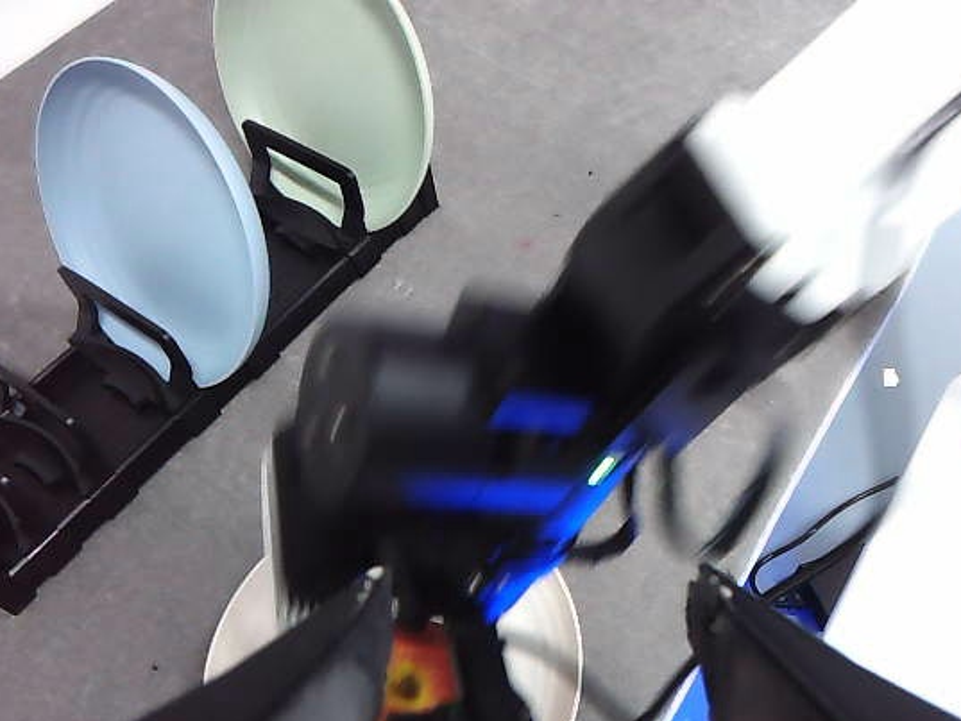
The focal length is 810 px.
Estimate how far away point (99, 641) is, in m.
0.472
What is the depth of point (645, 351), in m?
0.202
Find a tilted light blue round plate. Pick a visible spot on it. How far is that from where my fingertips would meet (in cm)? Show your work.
Where the fingertips would meet: at (549, 625), depth ≈ 12.3 cm
Tilted light blue round plate: at (145, 215), depth ≈ 51.8 cm
Forward = object depth − fingertip depth = 51.8 − 12.3 = 39.5 cm
Right of the fingertips ≈ -25.3 cm
Down from the fingertips ≈ -16.6 cm
Total distance = √(forward² + right² + down²) = √(39.5² + (-25.3)² + (-16.6)²) = 49.8 cm
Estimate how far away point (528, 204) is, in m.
0.636
